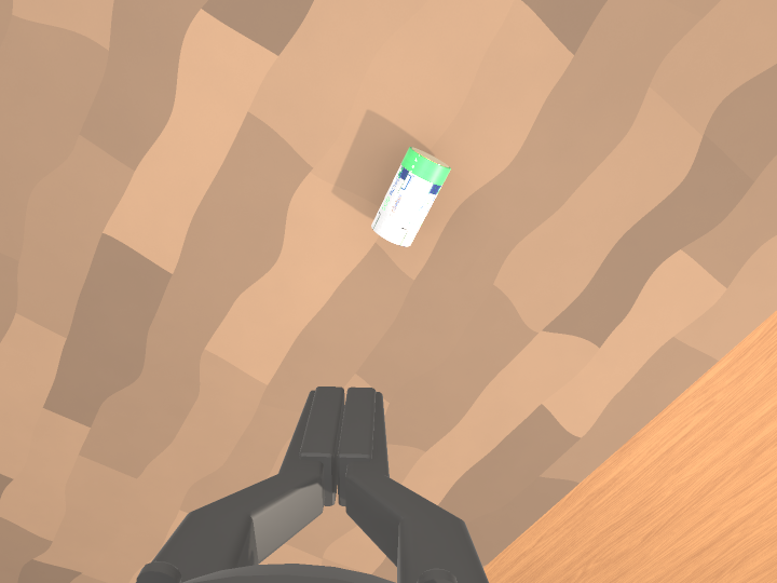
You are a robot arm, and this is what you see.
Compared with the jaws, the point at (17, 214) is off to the left.
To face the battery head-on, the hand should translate 21 mm to the right and 21 mm up.
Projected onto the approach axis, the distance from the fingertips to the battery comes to 155 mm.
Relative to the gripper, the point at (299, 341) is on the left.
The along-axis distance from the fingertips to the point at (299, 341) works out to 181 mm.
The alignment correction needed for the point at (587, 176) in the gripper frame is 127 mm to the right and 27 mm up.
